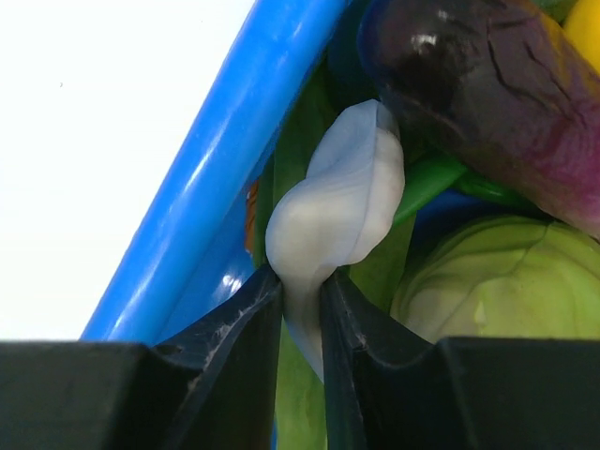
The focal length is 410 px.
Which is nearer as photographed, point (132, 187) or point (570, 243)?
point (570, 243)

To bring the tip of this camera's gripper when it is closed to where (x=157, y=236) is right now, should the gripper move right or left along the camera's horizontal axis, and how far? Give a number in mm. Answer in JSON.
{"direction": "left", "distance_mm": 36}

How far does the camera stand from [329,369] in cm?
10.9

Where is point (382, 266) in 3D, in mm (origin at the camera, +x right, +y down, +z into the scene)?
(36, 18, 175)

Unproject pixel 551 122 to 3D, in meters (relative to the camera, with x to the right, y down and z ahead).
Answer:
(0.061, -0.025, 0.096)

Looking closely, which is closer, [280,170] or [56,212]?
[280,170]

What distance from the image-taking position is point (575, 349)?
33mm

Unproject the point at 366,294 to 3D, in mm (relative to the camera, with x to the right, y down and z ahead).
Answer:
(28, 30, 173)

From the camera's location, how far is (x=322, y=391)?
0.579ft

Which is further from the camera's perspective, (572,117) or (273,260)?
(273,260)

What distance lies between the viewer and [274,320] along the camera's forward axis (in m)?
0.111

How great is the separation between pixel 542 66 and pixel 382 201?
0.053 m

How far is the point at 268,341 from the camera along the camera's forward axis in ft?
0.300

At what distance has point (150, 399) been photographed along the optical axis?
3.4 cm

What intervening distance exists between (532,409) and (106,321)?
0.334 ft

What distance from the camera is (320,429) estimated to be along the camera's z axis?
17.9 cm

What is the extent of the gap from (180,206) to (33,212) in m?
0.161

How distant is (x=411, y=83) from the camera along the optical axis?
8.7 cm

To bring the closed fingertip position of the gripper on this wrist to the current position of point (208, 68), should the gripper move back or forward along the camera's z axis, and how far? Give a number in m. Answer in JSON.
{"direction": "forward", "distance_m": 0.062}

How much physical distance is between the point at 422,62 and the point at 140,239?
0.257ft

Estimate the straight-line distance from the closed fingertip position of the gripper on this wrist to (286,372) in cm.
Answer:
5.3

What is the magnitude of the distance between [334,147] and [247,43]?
0.163 feet

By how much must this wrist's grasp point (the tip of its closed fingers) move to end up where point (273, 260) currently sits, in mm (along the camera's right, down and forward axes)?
(-9, -6, -20)

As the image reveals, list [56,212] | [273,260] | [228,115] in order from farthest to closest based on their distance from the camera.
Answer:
1. [56,212]
2. [273,260]
3. [228,115]

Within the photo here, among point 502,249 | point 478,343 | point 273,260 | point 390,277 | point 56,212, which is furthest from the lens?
point 56,212

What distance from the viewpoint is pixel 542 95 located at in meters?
0.091

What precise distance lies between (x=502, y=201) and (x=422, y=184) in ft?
0.172
